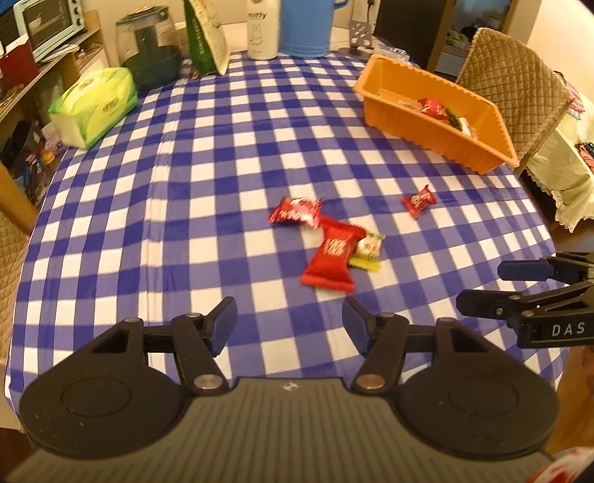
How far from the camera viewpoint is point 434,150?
0.374m

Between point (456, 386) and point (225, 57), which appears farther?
point (225, 57)

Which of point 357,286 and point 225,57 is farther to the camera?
point 225,57

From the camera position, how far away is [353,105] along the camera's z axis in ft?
1.398

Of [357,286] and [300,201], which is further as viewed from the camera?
[300,201]

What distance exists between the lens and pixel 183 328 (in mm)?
86

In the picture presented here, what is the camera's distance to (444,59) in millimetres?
2321

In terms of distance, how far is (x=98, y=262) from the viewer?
0.804 feet

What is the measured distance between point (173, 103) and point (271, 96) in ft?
0.553

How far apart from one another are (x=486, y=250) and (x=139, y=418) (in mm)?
370

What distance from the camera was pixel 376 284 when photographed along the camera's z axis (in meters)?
0.253

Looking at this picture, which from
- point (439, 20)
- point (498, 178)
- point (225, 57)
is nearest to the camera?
point (498, 178)

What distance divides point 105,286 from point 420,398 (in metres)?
0.282

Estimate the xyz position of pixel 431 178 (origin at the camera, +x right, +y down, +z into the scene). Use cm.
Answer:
(19.7, -7.8, 34.2)

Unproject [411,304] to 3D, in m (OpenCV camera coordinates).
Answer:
(0.117, 0.067, 0.243)

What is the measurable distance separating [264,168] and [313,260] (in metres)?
0.139

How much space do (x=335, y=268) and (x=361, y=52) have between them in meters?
0.634

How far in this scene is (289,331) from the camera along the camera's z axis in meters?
0.226

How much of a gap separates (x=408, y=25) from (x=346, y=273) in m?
1.108

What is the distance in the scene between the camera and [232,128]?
0.368 metres

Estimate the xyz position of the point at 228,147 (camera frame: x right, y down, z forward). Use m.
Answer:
(-0.080, -0.115, 0.346)

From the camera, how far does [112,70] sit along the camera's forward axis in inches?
13.19

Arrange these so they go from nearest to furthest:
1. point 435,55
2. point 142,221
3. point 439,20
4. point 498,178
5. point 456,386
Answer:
point 456,386, point 142,221, point 498,178, point 439,20, point 435,55
